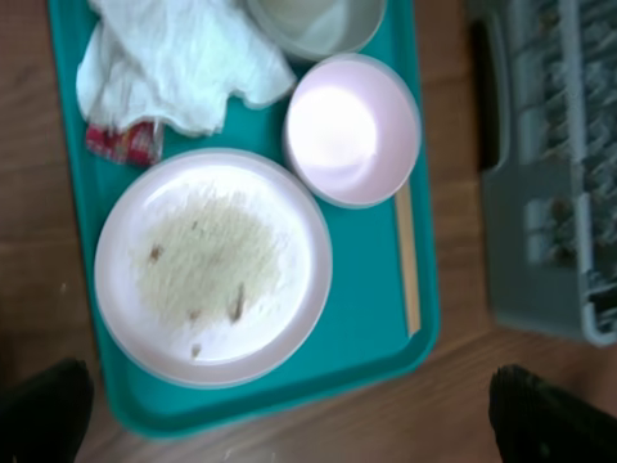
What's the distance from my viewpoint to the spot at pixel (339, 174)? 0.370 meters.
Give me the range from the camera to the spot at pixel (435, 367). 0.443 meters.
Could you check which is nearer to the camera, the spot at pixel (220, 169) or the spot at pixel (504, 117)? The spot at pixel (220, 169).
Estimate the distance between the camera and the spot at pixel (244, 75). 0.343 meters.
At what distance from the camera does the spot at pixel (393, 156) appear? 0.374 meters.
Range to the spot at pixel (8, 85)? 0.295 meters.
